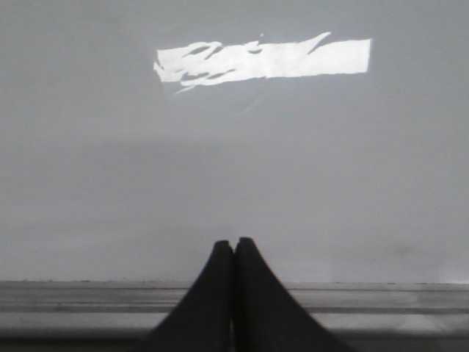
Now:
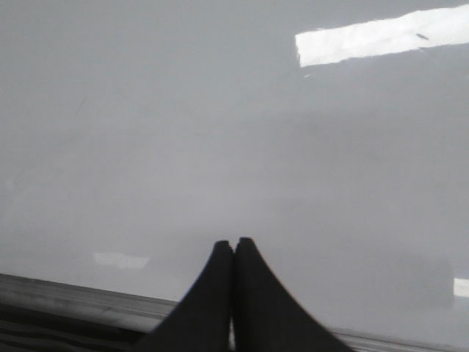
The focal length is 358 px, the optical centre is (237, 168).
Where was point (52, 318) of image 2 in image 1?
out of view
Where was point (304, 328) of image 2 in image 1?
on the gripper
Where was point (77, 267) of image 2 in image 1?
out of view
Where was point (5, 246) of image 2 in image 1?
out of view
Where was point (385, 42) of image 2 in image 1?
out of view
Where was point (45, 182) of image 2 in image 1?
out of view
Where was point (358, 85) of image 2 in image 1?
out of view
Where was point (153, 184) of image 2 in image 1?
out of view
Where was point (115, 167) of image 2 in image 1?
out of view
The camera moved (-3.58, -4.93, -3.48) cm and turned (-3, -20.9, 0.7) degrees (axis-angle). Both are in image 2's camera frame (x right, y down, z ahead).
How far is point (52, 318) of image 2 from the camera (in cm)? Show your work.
In image 1: out of view, so can't triangulate
Depth by eye ≈ 25.2 cm
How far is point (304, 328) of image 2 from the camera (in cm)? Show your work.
In image 1: it moves with the camera, so can't triangulate
Depth by eye ≈ 6.8 cm
